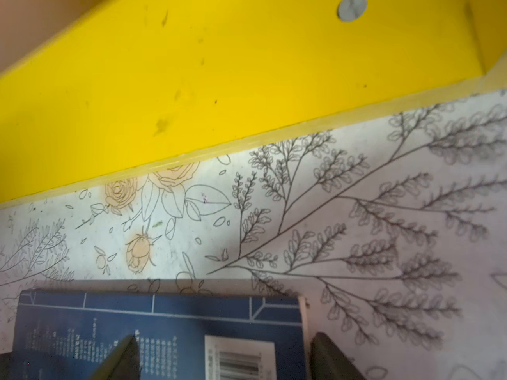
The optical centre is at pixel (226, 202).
vector from the fingertips to the barcode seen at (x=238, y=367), camera axes (x right, y down, z forward), in mm?

(6, 9, 6)

